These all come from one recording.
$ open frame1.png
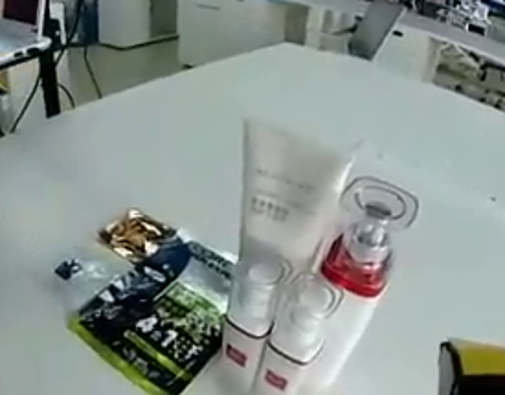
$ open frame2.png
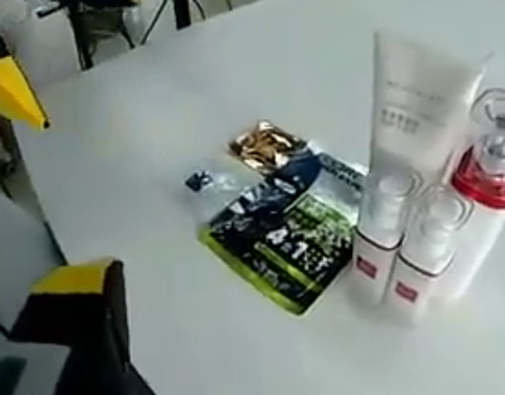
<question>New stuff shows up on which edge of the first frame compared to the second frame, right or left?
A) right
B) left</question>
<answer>A) right</answer>
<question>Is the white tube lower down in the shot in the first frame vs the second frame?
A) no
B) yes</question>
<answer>B) yes</answer>
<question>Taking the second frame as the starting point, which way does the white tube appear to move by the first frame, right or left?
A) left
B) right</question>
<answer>A) left</answer>
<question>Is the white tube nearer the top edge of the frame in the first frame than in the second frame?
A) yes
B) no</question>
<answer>B) no</answer>
